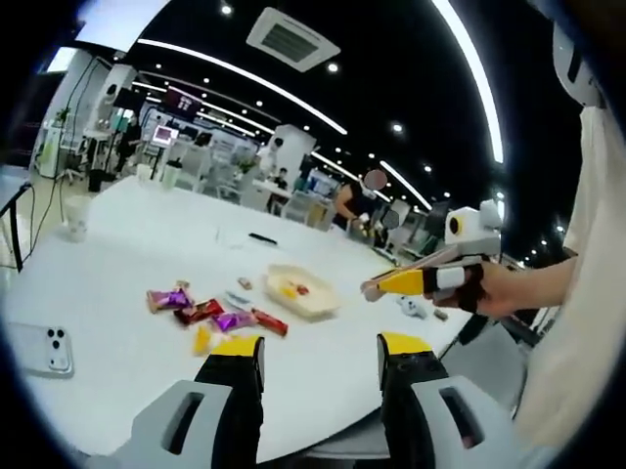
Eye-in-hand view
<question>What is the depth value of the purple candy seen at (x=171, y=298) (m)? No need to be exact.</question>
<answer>It's about 0.27 m away.</answer>
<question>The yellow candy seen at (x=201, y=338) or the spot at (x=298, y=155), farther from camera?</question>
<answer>The spot at (x=298, y=155).</answer>
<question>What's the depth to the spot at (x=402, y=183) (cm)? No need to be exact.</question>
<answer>About 498 cm from the camera.</answer>
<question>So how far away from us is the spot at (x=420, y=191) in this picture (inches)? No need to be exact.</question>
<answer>It's roughly 196 in from the lens.</answer>
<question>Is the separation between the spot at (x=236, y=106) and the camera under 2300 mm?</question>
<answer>nope</answer>
